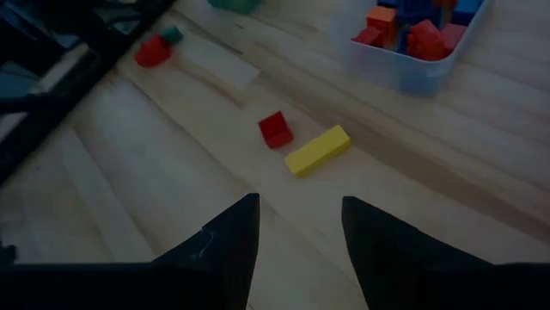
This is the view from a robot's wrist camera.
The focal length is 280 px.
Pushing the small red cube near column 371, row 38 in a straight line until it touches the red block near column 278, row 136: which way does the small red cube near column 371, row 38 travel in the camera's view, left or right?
left
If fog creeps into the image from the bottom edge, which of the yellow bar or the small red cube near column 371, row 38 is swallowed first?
the yellow bar
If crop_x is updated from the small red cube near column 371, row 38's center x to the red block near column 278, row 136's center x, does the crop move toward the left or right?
left
